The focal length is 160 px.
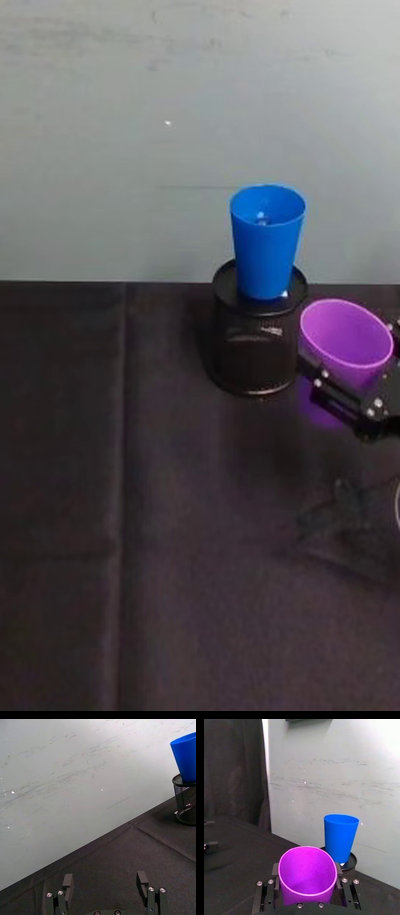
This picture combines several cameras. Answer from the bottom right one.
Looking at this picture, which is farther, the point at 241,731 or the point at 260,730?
the point at 260,730

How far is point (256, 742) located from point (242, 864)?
0.759 m

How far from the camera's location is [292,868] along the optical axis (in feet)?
0.546

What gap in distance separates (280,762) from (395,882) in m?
0.821

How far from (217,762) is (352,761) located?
0.649 meters

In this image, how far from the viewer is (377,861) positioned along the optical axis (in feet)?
2.248

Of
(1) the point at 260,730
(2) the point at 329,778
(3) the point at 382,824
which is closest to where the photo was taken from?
(3) the point at 382,824

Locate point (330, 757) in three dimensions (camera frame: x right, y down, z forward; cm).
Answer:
(12.6, -26.4, 72.5)

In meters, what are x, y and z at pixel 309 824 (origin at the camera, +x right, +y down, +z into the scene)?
(0.039, 0.040, 0.898)

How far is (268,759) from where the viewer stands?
3.323ft

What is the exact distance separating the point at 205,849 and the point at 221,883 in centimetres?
9.4

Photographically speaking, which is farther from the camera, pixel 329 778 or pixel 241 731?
pixel 241 731

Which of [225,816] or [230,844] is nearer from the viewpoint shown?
[230,844]

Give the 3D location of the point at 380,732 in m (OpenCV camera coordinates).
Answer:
(0.274, -0.297, 0.576)

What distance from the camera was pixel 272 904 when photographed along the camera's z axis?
118mm

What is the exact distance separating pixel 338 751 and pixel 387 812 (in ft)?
1.052

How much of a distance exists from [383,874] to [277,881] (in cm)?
67.6

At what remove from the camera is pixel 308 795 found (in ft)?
2.824

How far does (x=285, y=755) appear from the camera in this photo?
2.975ft

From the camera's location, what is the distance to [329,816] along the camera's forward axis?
0.328m

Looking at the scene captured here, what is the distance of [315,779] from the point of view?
2.636 ft

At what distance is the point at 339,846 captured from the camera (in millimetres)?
291

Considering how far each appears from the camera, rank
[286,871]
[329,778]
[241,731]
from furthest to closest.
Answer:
1. [241,731]
2. [329,778]
3. [286,871]
